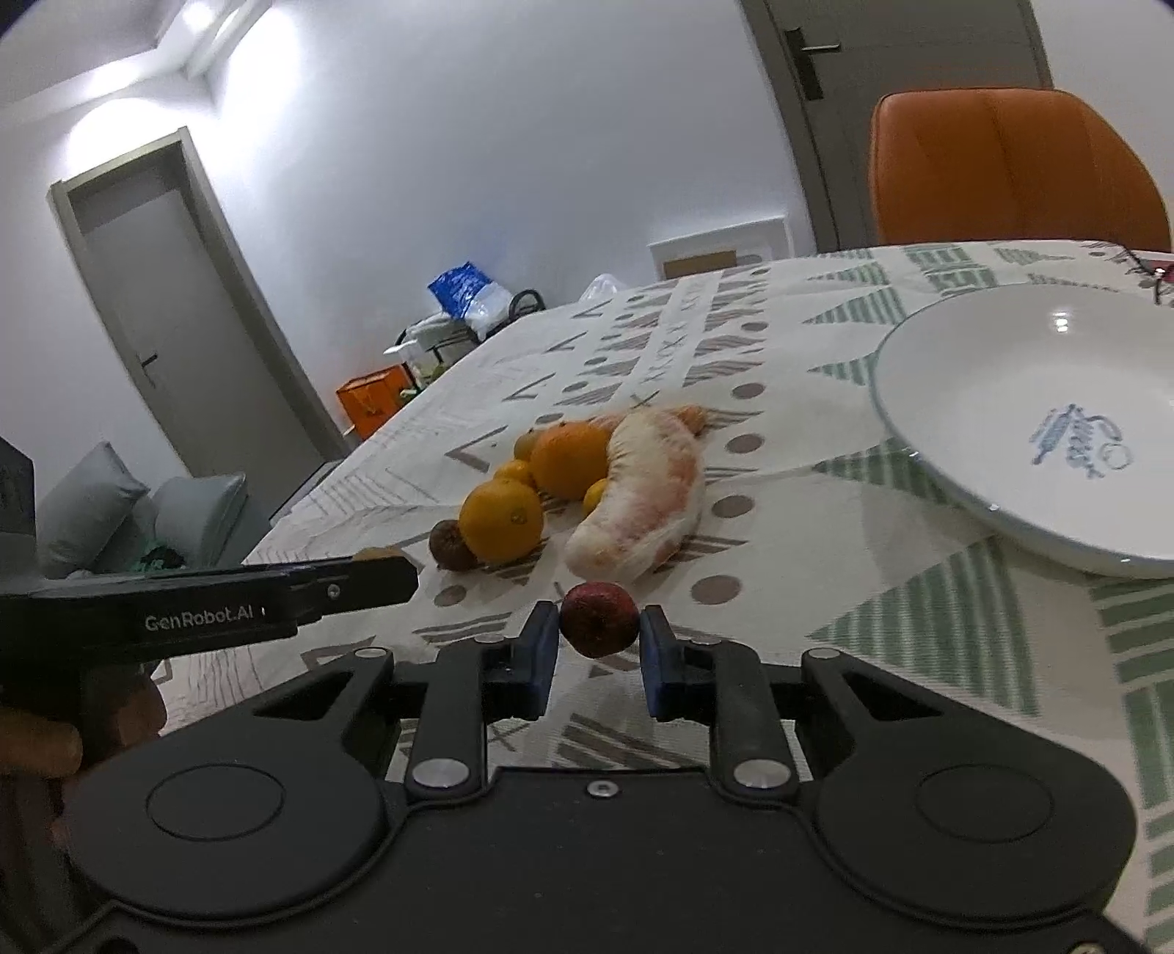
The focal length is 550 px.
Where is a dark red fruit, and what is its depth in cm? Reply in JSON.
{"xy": [600, 618], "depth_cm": 12.7}
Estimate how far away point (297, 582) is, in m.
0.140
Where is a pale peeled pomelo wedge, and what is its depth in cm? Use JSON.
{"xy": [639, 496], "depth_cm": 21.5}
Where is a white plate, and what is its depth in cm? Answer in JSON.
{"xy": [1028, 412], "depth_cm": 19.1}
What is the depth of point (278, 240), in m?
2.132
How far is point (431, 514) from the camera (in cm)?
31.1
